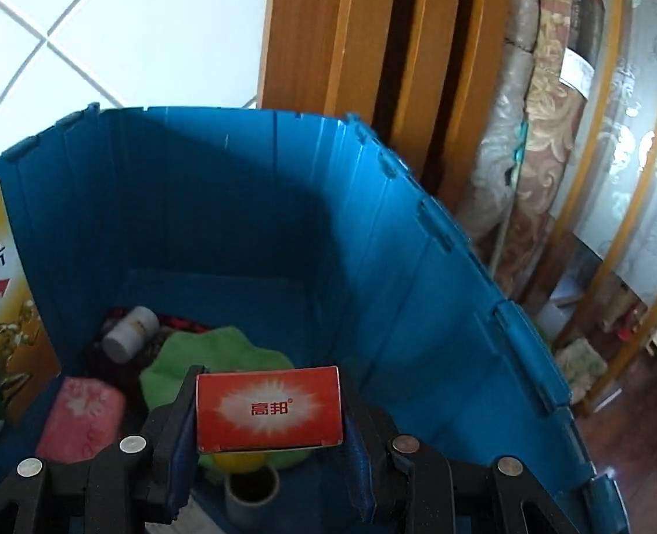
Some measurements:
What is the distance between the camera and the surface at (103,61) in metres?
0.485 m
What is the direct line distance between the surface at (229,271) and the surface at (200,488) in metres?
0.341 m
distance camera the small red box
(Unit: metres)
0.094 m
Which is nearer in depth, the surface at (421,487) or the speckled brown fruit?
This image doesn't seem to have a speckled brown fruit in it.
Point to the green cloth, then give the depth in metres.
(218,355), 0.375 m
